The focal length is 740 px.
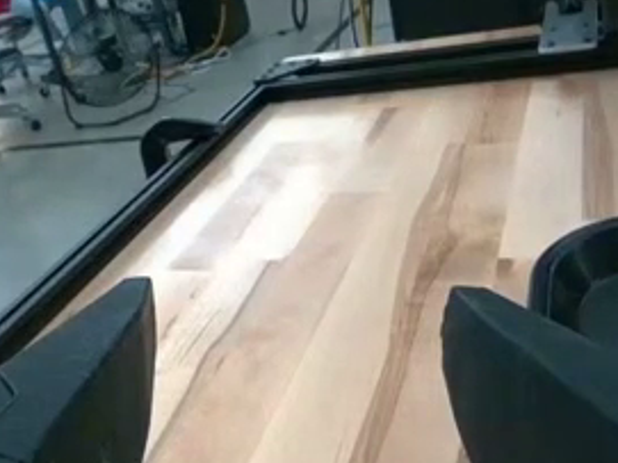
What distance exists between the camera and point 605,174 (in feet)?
1.67

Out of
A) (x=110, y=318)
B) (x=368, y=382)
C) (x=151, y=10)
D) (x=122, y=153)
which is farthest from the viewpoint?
(x=151, y=10)

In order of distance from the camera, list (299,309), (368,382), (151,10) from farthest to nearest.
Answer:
(151,10) > (299,309) > (368,382)

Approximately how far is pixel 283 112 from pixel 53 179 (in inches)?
103.16

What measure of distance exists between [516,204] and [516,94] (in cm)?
20.9

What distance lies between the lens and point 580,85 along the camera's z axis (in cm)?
65.8

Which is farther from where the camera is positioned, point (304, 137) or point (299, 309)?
point (304, 137)

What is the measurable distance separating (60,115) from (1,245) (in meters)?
1.52

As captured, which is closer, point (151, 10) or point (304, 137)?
point (304, 137)

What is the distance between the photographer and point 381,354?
38.9cm

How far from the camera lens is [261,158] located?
2.178 ft

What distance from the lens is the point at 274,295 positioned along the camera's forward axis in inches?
18.13

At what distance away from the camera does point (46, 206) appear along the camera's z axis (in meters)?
2.86

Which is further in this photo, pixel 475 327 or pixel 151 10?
pixel 151 10

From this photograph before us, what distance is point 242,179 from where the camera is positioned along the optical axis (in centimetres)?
63.5

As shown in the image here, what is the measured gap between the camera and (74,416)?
69mm

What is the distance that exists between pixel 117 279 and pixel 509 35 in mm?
515

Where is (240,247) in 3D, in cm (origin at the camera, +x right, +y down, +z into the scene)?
(-5.0, 1.1, 52.4)

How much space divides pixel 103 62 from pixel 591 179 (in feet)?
12.53

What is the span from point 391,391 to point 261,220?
221 mm

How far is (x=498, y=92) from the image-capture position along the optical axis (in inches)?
27.14

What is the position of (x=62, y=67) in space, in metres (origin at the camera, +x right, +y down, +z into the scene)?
(-1.353, -0.899, 3.888)

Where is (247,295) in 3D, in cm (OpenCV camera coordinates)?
(-4.0, 4.0, 46.6)
